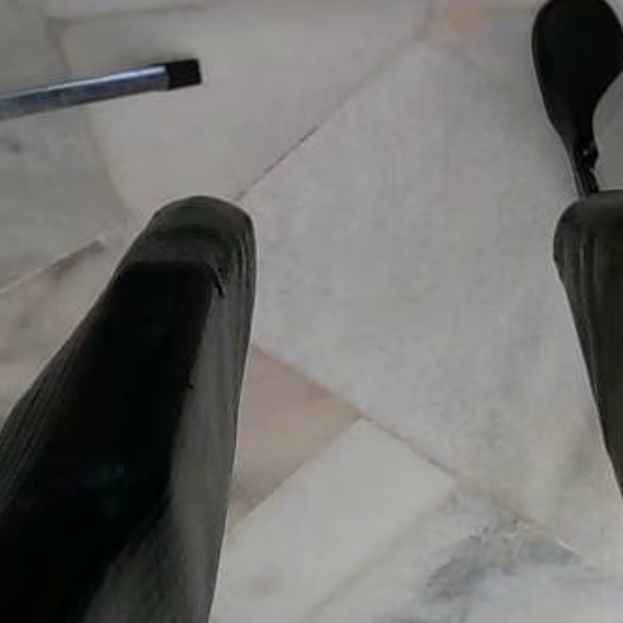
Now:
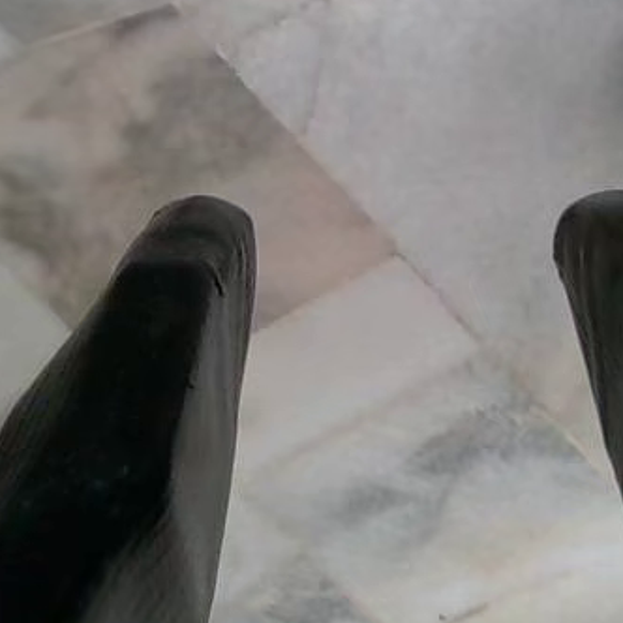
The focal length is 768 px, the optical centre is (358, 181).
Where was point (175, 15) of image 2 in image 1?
[103, 249]
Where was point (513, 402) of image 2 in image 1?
[501, 523]
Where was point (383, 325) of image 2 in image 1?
[364, 480]
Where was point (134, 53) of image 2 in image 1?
[75, 291]
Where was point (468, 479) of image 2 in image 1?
[476, 597]
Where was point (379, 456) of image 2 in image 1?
[392, 594]
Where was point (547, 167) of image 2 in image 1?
[471, 314]
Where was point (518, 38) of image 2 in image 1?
[414, 206]
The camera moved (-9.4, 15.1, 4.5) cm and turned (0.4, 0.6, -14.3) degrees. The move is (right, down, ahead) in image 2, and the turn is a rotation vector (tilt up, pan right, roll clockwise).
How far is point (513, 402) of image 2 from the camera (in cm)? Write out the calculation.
Same point in image 1: (501, 523)
Lens distortion: small
Corrected for the turn = (501, 523) rotated by (-0.4, -0.6, 14.3) degrees = (404, 553)
Shift in y = 553 - 402 = 151 px
Pixels from centre = 553 - 181 = 372 px
Depth = (focal length * move down - pixels from centre * move ahead) / shift = (768 * 15.1 - 372 * 4.5) / 151 = (11596.8 - 1674) / 151 = 9922.8 / 151 = 65.7 cm
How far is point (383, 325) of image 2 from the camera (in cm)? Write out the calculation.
Same point in image 1: (364, 480)
Lens distortion: small
Corrected for the turn = (364, 480) rotated by (-0.4, -0.6, 14.3) degrees = (281, 477)
Shift in y = 477 - 325 = 152 px
Pixels from centre = 477 - 181 = 296 px
Depth = (focal length * move down - pixels from centre * move ahead) / shift = (768 * 15.1 - 296 * 4.5) / 152 = (11596.8 - 1332) / 152 = 10264.8 / 152 = 67.5 cm
